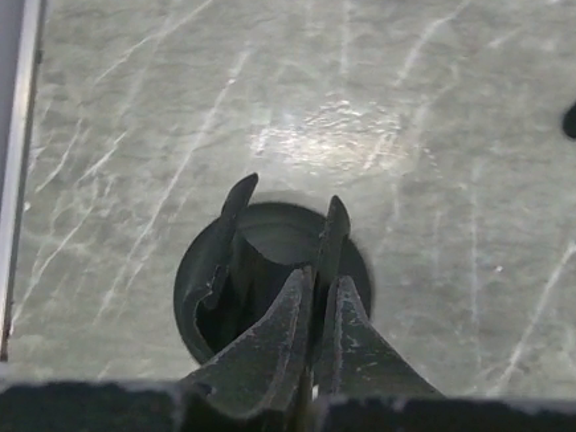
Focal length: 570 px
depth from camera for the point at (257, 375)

around 0.083 meters

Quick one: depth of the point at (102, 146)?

around 0.376 meters

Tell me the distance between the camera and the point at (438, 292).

around 0.341 meters

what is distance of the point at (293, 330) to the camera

around 0.102 meters

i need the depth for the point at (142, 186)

around 0.372 meters

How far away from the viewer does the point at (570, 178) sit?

around 0.325 meters

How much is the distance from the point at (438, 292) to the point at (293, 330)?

around 0.256 meters

